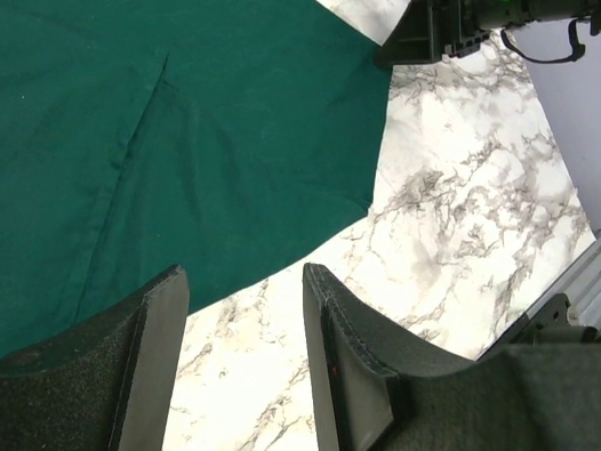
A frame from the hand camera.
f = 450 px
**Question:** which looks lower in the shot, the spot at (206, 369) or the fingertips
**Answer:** The spot at (206, 369).

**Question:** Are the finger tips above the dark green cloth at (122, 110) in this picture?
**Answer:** No.

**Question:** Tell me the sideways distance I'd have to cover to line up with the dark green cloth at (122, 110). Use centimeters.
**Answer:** Left by 8.4 cm.

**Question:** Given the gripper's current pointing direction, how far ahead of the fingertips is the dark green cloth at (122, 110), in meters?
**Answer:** Around 0.160 m.

